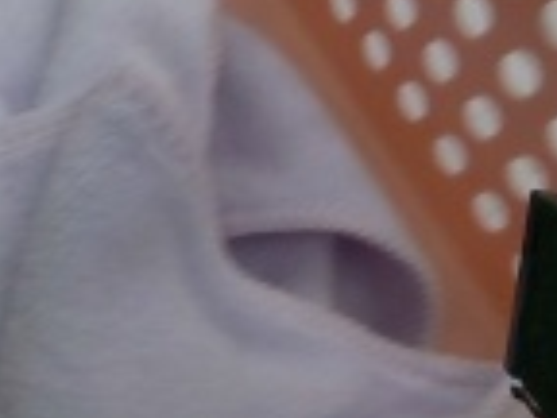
[request] I want the one farther from the camera, the point at column 125, row 234 or the point at column 423, row 358.
[reply] the point at column 423, row 358
[request] Tell me the distance from the camera to the towel seen at column 121, row 315.
[reply] It's 5.2 inches away.
[request] What's the range from the camera to the point at column 67, row 307?
[reply] That's 5.0 inches.
[request] Of the two, the point at column 133, row 268 and the point at column 268, row 87, which is closest to the camera?
[reply] The point at column 133, row 268, by the look of it.
[request] Please compute the straight-line distance between the point at column 125, row 234 and the point at column 497, row 160.
[reply] Best guess: 3.4 inches.
[request] What is the distance between the camera and the point at column 497, row 160?
[reply] Roughly 7.4 inches from the viewpoint.
[request] What's the camera's distance to the point at column 288, row 272?
[reply] Roughly 7.6 inches from the viewpoint.
